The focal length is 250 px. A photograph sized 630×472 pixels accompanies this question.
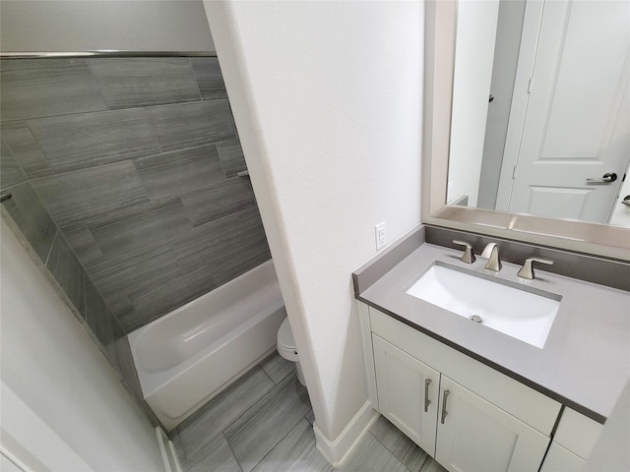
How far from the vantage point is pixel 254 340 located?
1.66 metres

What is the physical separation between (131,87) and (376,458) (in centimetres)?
230

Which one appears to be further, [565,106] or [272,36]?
[565,106]

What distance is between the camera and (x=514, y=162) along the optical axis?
107 cm

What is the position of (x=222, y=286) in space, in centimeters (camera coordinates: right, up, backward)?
(-74, -41, -204)

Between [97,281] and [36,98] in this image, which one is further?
[97,281]

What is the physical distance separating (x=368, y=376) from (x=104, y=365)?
1165mm

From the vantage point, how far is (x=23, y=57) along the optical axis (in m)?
1.16

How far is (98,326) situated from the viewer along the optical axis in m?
1.24

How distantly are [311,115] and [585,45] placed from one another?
0.94 meters

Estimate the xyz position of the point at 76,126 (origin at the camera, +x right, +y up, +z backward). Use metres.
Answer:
(-1.22, 0.56, -1.29)

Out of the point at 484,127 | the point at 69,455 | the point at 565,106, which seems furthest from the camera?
the point at 484,127

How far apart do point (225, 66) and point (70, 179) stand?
131 centimetres

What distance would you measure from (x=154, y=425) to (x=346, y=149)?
65.3 inches

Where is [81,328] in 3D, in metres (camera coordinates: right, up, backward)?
(-0.99, -0.39, -1.07)

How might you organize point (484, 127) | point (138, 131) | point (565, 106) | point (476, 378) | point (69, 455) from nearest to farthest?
point (69, 455) → point (476, 378) → point (565, 106) → point (484, 127) → point (138, 131)

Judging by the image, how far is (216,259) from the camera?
196 centimetres

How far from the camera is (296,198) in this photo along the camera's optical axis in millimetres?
709

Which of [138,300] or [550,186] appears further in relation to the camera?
[138,300]

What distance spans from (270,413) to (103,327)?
99cm

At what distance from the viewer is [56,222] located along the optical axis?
1.31 meters

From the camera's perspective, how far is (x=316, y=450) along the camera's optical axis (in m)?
1.24

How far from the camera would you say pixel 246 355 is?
5.37ft
